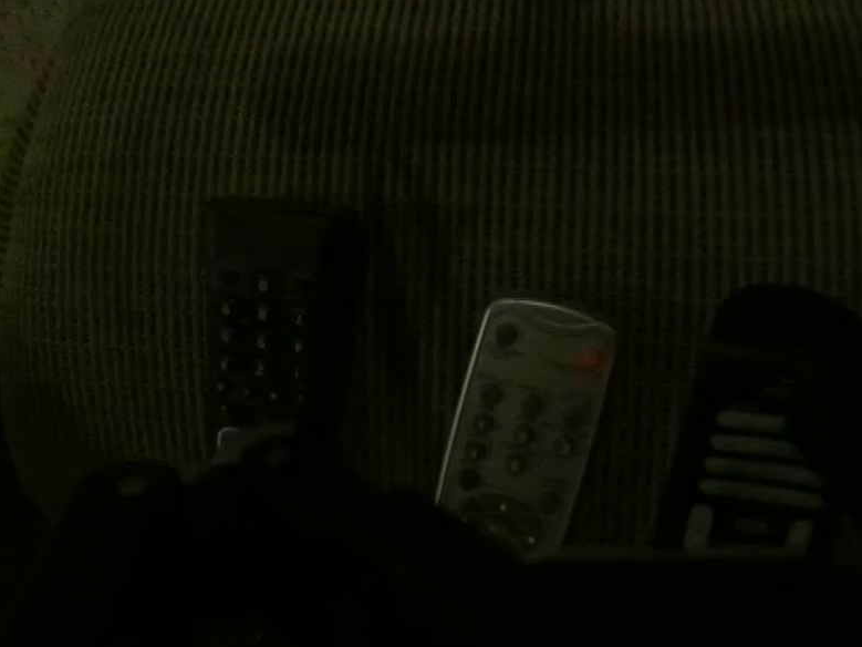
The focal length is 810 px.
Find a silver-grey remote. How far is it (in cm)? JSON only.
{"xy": [533, 416], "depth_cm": 26.5}
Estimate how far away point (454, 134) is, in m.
0.292
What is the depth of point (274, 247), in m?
0.270
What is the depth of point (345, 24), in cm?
31.5
